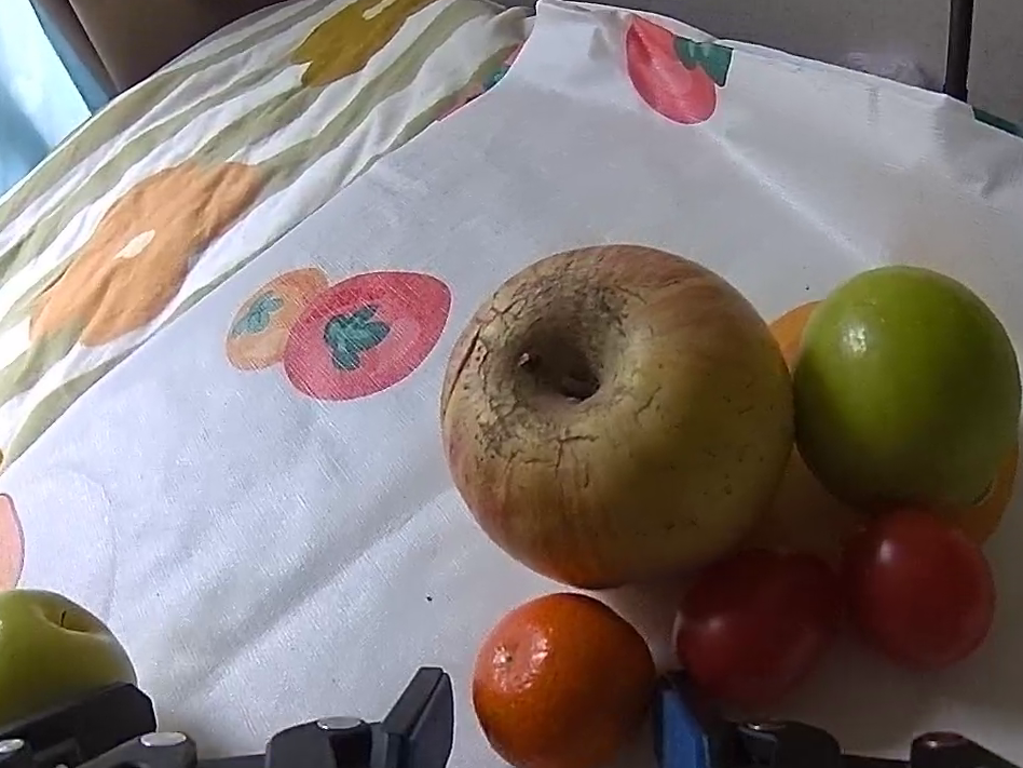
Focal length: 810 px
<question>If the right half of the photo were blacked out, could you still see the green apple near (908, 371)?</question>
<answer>No</answer>
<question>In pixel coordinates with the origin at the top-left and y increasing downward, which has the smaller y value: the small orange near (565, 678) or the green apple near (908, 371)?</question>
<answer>The green apple</answer>
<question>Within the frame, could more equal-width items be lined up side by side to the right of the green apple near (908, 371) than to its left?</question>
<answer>No</answer>
